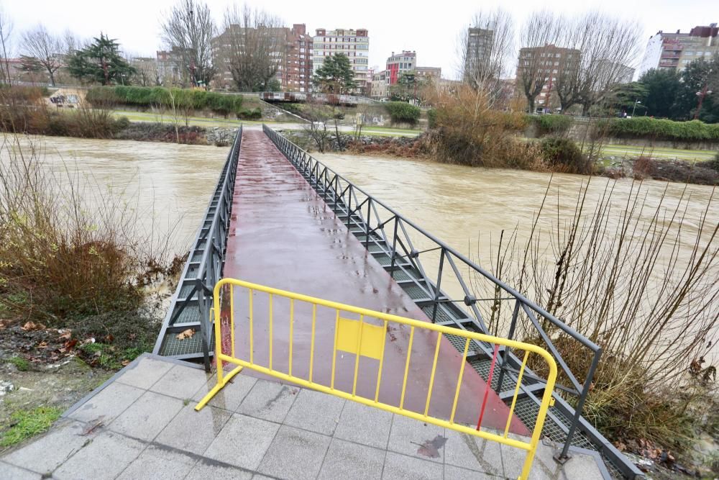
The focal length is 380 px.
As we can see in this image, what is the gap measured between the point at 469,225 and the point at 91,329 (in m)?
11.0

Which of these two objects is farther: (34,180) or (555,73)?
(555,73)

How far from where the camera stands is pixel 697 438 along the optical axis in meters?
3.67

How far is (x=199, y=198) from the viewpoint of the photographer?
14062 mm

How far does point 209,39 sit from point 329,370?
194 ft

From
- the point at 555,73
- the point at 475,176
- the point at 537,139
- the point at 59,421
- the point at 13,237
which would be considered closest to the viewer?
the point at 59,421

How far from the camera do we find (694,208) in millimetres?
17547

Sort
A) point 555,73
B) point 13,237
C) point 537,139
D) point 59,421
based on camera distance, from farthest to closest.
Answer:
point 555,73, point 537,139, point 13,237, point 59,421

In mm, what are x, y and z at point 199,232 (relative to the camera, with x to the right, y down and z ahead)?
(-2779, -125, 6523)

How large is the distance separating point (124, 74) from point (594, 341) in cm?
5724

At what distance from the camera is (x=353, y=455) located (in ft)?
7.59

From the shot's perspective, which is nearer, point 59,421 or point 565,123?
point 59,421

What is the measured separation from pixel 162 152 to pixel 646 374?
28.0 meters

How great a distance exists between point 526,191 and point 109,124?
30.8 meters

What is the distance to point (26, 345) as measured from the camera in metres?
3.65

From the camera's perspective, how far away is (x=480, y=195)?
1794 centimetres

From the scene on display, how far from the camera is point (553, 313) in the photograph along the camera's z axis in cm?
502

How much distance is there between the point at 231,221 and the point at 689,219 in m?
17.7

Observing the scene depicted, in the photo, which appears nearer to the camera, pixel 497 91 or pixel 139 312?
pixel 139 312

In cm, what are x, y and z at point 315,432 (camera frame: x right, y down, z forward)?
(-29, 126, 246)

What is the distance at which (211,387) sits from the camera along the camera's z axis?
281 cm

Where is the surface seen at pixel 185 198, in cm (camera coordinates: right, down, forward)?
(-654, -156, 1409)

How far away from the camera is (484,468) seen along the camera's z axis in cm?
227
